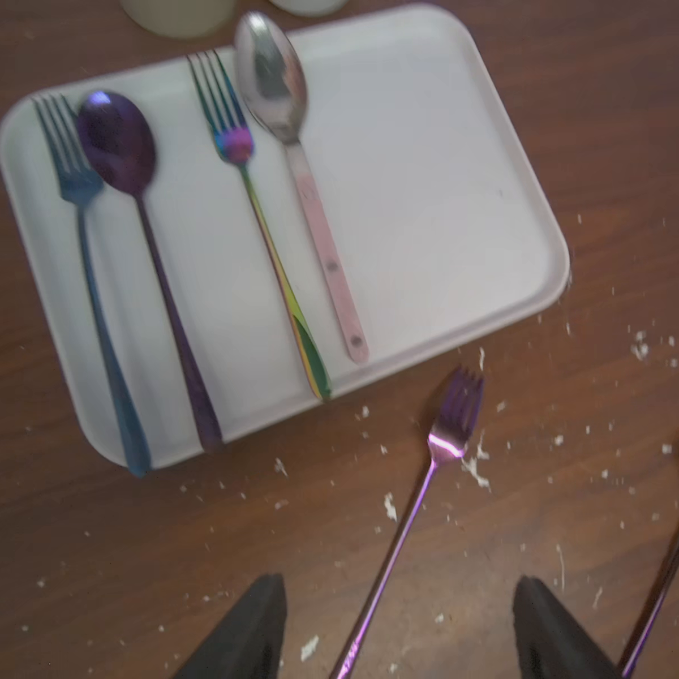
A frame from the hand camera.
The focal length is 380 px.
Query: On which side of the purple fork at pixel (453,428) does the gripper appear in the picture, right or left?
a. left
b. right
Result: a
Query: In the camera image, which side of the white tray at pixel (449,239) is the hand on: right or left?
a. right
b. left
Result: b
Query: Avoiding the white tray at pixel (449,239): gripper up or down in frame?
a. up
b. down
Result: b
